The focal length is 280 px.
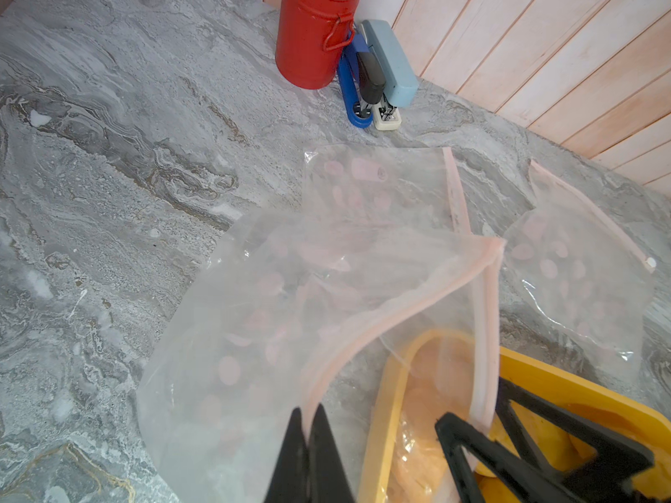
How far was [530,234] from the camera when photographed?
1.422 ft

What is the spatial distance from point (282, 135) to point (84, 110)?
0.755 feet

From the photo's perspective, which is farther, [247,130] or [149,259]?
[247,130]

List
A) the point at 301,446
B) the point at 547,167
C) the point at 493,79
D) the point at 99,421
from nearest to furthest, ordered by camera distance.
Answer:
the point at 301,446 < the point at 99,421 < the point at 493,79 < the point at 547,167

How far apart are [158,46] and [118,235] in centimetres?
24.5

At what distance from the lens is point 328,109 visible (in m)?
0.403

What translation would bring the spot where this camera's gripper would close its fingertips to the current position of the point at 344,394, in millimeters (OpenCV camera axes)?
(17, 90, 205)

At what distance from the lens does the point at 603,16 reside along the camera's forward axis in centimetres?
38.5

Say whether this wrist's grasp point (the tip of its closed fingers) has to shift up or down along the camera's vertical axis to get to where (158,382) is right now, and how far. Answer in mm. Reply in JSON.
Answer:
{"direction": "down", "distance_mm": 66}

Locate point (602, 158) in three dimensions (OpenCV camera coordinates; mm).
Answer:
(460, -151, 543)

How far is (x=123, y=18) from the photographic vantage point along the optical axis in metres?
0.345

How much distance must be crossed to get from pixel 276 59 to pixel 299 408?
1.402 feet

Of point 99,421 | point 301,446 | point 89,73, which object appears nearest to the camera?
point 301,446

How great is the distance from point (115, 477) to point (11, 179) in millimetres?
295

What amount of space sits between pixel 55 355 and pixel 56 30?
0.361m

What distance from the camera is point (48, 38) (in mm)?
308

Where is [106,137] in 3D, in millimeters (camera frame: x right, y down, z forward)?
(-263, -123, 299)

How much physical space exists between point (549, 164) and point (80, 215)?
0.674 metres

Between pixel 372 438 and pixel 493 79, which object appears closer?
pixel 372 438

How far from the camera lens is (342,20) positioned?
326 millimetres

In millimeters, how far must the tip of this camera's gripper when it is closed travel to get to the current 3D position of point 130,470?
257

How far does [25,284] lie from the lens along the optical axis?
240mm

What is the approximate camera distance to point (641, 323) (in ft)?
1.554

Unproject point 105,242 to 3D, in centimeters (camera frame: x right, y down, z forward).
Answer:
(-24.0, -0.9, 27.1)

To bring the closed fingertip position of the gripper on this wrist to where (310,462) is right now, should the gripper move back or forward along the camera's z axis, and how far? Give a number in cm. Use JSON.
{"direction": "back", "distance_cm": 2.6}

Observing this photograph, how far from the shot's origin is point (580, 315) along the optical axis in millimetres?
440

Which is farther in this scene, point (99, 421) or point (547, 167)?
point (547, 167)
